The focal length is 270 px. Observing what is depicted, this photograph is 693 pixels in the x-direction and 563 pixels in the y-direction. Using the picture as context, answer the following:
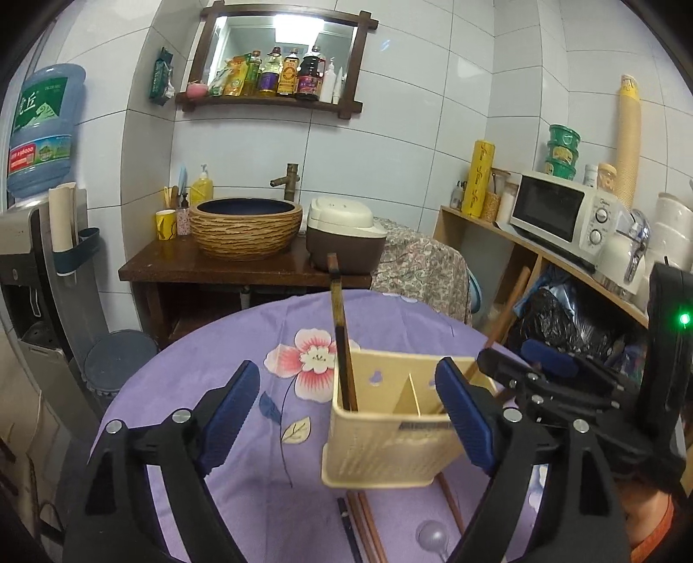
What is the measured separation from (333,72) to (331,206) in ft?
2.073

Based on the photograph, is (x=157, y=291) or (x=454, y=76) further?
(x=454, y=76)

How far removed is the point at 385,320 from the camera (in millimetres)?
539

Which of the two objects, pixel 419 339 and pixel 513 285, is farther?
pixel 513 285

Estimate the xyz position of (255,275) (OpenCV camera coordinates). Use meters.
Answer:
(-0.249, -0.042, 0.694)

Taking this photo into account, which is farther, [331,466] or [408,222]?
[408,222]

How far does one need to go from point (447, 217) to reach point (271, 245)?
924 mm

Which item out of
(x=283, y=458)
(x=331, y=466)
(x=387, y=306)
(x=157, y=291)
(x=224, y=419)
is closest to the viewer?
(x=224, y=419)

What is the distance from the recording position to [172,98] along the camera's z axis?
2.188ft

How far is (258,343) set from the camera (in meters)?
0.425

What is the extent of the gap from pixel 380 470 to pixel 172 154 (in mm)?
1238

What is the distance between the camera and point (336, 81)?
0.820m

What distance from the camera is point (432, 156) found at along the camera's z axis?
1.111 m

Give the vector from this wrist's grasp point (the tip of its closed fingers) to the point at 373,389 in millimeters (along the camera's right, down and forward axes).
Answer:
(25, 60, 110)

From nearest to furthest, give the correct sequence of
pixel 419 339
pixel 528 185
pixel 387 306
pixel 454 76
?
pixel 419 339 < pixel 387 306 < pixel 528 185 < pixel 454 76

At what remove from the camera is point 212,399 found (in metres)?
0.084

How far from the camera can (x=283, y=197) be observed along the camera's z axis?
1.058 m

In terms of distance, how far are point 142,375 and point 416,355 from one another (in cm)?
38.7

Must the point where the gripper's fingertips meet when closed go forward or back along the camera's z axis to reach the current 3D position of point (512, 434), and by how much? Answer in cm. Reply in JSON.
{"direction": "back", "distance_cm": 6.7}

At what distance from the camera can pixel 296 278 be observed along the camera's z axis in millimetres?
724

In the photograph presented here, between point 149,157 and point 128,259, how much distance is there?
14.56 inches

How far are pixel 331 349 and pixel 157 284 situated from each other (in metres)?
0.597

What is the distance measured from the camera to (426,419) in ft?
0.547

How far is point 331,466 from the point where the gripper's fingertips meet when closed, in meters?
0.159

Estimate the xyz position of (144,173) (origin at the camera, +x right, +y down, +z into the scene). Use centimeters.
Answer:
(-70.0, -40.3, 65.2)

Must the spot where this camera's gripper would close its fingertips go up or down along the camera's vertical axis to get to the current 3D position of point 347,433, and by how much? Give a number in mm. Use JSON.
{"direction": "down", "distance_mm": 70}

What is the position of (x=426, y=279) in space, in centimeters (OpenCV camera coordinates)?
(24.7, -3.6, 80.7)
